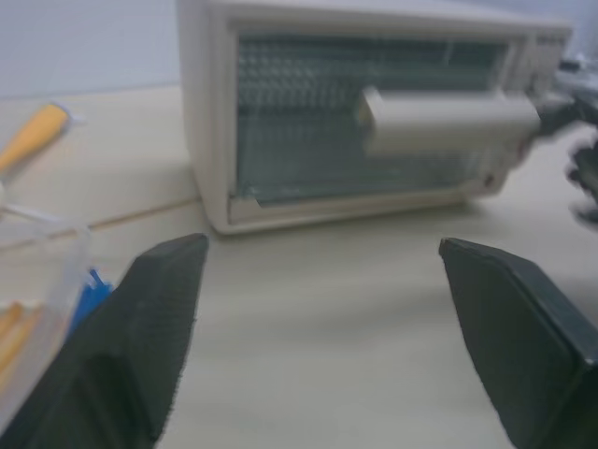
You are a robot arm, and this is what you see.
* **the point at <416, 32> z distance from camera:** 10.3 inches.
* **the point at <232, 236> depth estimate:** 12.9 inches.
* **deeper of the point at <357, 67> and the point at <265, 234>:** The point at <265, 234>.
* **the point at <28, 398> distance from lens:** 2.1 inches.
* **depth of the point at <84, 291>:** 9.2 inches.
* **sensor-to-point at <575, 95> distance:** 12.0 inches.
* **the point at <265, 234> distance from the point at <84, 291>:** 5.9 inches.
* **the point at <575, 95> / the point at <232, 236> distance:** 12.4 inches.
